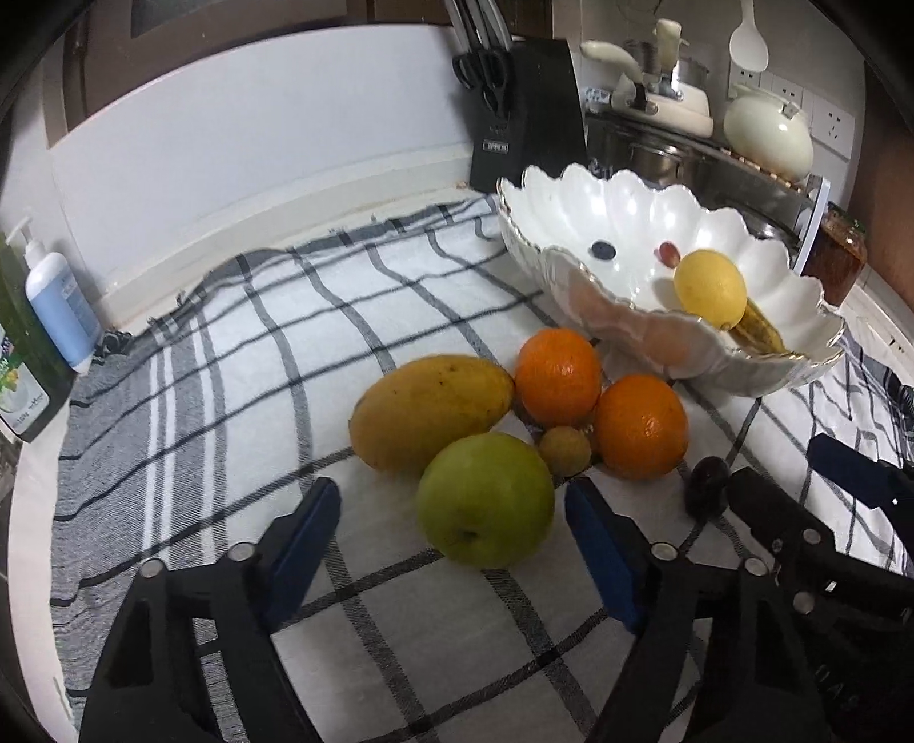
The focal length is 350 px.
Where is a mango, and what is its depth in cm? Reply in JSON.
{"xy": [429, 412], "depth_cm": 13.5}
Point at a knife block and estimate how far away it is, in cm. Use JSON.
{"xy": [528, 115], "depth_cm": 30.5}
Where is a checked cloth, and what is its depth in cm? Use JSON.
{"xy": [240, 355], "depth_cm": 21.4}
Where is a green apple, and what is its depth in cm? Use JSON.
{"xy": [486, 500], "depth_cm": 10.4}
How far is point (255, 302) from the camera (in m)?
0.254
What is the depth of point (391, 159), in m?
0.375
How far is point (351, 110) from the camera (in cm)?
30.2
